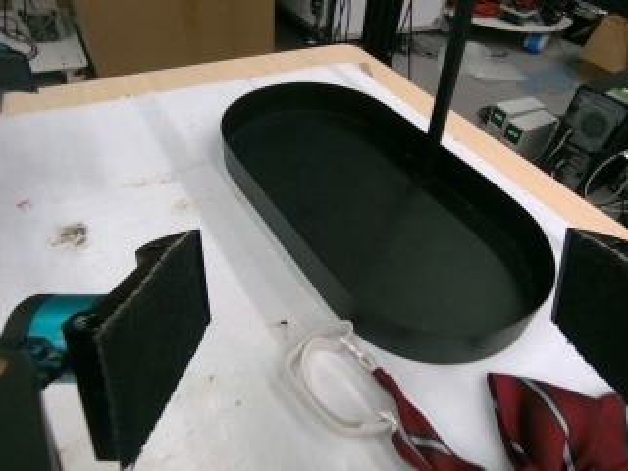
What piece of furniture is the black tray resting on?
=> A table
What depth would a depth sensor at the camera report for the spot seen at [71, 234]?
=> 294 millimeters
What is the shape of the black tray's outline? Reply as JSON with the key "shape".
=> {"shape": "elongated oval"}
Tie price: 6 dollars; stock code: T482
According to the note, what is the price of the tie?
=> The tie's price is 6 dollars.
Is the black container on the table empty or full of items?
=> Empty
